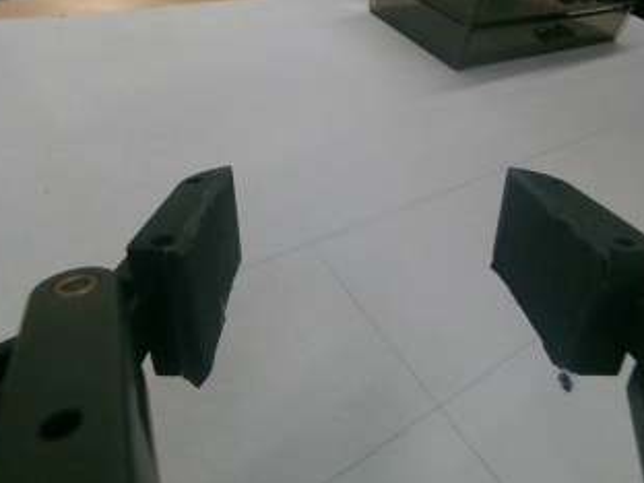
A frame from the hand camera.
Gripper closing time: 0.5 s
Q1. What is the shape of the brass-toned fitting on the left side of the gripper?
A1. Round, like a ring.

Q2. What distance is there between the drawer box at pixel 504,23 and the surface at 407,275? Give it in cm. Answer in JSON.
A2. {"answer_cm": 26.4}

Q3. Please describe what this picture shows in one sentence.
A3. The picture shows two dark gripper fingers held open above a pale surface marked with thin lines, with part of a dark, translucent box at the top right.

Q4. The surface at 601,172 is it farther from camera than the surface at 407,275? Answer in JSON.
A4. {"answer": true}

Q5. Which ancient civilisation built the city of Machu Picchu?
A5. Machu Picchu was built by the Inca civilisation.

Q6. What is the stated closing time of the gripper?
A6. The stated closing time of the gripper is 0.5 s.

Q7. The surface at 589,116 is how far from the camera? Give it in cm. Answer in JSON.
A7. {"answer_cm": 33.4}

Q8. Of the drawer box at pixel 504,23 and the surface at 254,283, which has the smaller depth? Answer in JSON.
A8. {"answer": "surface at 254,283"}

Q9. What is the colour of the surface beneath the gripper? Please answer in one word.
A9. White

